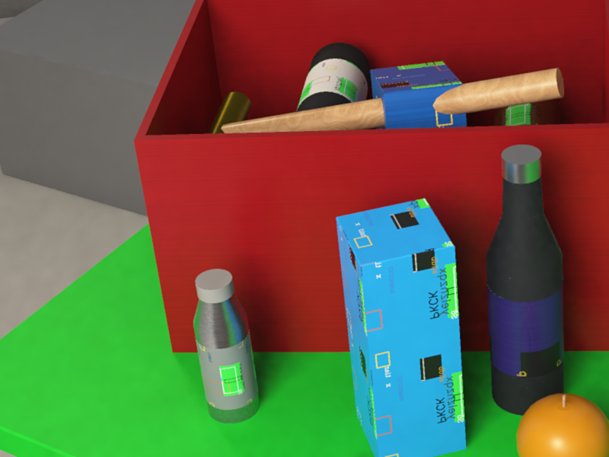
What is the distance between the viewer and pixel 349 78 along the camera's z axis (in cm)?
142.0

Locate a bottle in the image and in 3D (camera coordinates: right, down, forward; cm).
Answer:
(224, 349), at (-6.5, 9.9, 124.6)

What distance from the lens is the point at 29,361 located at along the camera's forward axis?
1.391 m

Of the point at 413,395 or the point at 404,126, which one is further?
the point at 404,126

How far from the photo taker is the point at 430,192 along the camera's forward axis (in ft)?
4.115

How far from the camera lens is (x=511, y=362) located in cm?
123.3

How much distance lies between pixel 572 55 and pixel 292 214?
37.7 centimetres

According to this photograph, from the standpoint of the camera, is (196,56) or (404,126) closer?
(404,126)

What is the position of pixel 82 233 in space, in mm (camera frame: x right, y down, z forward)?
(-428, 10, 2946)

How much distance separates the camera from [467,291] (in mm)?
1303

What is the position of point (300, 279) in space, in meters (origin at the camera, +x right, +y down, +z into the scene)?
(-0.004, 0.044, 1.319)

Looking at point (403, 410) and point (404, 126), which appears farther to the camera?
point (404, 126)

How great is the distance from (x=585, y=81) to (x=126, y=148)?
5.011 ft

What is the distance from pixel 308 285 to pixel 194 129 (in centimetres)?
21.7

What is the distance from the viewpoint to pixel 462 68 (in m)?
1.513

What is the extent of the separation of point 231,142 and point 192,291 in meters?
0.158

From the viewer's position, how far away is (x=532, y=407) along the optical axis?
1.173 metres

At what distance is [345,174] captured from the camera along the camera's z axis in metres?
1.255
